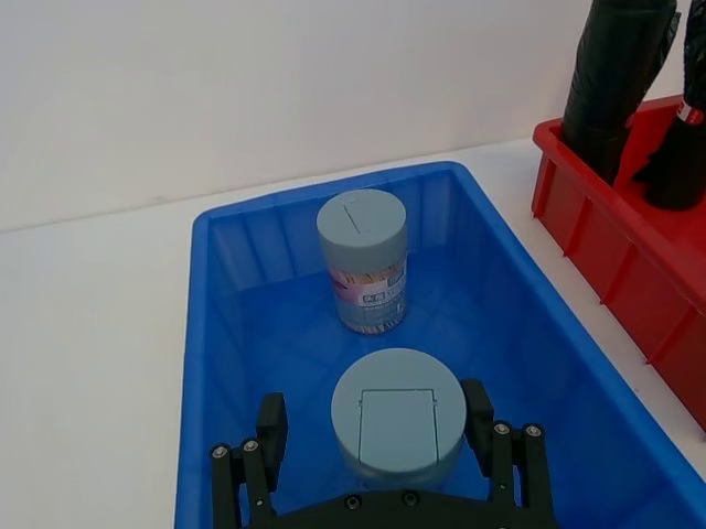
The real-world distance between the point at (365, 378) and the point at (494, 61) is approximately 32.0 centimetres.
The point at (509, 130) and the point at (148, 442) differ in depth, and the closer of them is the point at (148, 442).
In the real scene, the point at (148, 442) and the point at (509, 130) are separated by 40.1 centimetres, point to point.
Measured from the camera, the point at (494, 61) is 37.6 centimetres away.
The point at (504, 389) is at a depth of 24.7 centimetres.
The point at (619, 125) and the point at (274, 384) sit about 26.7 centimetres from each other.
